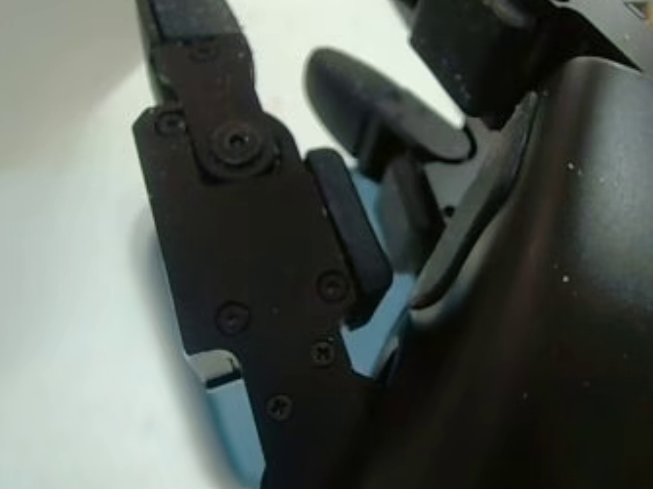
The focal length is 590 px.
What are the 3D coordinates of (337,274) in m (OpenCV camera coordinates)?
(0.002, 0.004, 0.081)

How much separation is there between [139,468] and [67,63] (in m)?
0.17

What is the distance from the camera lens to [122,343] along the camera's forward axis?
278 mm

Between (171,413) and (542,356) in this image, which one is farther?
(171,413)

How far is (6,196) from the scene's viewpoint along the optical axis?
0.26 meters

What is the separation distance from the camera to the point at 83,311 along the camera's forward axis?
0.27m

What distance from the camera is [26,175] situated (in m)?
0.27

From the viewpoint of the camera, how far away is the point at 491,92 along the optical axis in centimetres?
9.5

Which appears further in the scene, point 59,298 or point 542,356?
point 59,298

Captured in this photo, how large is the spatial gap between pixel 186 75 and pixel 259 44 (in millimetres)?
352

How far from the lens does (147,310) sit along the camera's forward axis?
0.29 m

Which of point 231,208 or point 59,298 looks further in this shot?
point 59,298

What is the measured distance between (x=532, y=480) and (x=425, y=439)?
0.01 metres

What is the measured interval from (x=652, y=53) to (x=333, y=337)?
6.3 centimetres

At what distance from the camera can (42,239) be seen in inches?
10.53

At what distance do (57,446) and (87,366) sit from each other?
0.106 feet

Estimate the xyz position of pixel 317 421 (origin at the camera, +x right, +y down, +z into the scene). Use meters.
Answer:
(-0.001, 0.021, 0.074)

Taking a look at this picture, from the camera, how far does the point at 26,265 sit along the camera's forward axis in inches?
10.23

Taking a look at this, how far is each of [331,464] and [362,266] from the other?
1.00 inches

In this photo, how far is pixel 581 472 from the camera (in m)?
0.05

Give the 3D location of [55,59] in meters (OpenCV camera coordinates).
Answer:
(-0.085, -0.059, 0.192)

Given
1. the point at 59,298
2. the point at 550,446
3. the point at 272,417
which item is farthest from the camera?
the point at 59,298

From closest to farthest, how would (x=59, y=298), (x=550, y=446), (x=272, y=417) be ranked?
(x=550, y=446) → (x=272, y=417) → (x=59, y=298)
